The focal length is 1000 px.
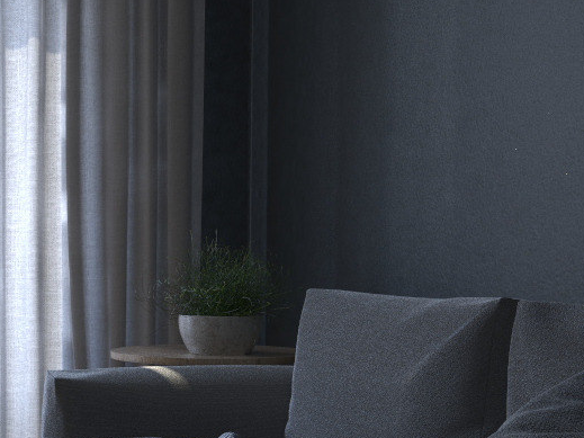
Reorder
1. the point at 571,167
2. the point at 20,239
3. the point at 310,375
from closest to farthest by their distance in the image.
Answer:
the point at 571,167
the point at 310,375
the point at 20,239

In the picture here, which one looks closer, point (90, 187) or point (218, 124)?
point (90, 187)

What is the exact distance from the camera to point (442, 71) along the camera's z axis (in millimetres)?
2442

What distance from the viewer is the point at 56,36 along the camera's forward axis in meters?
3.40

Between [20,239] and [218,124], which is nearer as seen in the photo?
[20,239]

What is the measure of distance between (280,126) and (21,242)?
98 centimetres

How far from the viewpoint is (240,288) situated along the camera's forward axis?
278 cm

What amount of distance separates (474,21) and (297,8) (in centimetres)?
119

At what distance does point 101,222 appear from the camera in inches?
136

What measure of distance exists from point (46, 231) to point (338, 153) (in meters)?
1.05

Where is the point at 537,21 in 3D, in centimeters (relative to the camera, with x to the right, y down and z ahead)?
(49, -39, 208)

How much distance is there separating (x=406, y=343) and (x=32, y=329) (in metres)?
1.94

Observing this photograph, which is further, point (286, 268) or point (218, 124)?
point (218, 124)

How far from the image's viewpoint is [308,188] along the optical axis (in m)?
3.25

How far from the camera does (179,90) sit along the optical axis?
11.6 feet

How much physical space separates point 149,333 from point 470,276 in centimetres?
149

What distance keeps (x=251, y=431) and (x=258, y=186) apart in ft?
5.09

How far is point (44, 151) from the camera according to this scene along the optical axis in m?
3.37

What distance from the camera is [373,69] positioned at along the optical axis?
9.25 feet

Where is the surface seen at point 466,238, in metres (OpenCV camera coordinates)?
(0.39, 0.05, 2.30)

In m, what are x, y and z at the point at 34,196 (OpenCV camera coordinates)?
(-0.88, -0.08, 3.39)

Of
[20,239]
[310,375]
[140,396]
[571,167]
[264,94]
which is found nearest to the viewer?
[571,167]

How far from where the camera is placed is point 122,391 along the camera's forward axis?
7.48 ft
